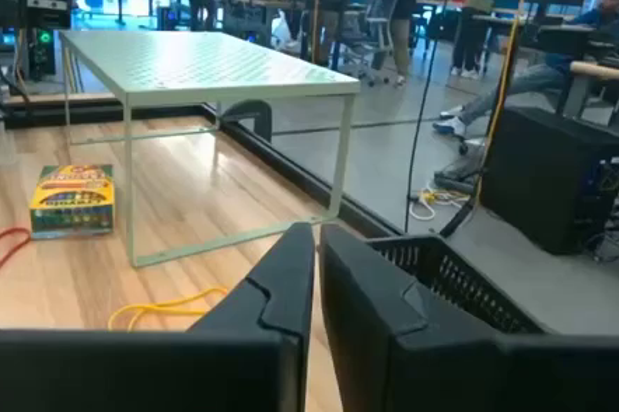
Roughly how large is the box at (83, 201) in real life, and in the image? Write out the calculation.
Physical size ≈ 7.3 cm
Edge pixels: (31, 201), (114, 201)
Size in the image = 114 − 31 = 83 px
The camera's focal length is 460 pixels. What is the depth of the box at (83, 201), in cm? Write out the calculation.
Distance from the camera = focal length × physical size ÷ size in the image = 460 × 7.3 ÷ 83 = 40.5 cm
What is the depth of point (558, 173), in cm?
205.1
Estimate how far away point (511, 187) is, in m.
2.279
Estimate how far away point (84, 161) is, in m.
0.579
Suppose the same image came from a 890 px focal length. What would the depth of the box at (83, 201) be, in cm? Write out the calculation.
Distance from the camera = focal length × physical size ÷ size in the image = 890 × 7.3 ÷ 83 = 78.3 cm
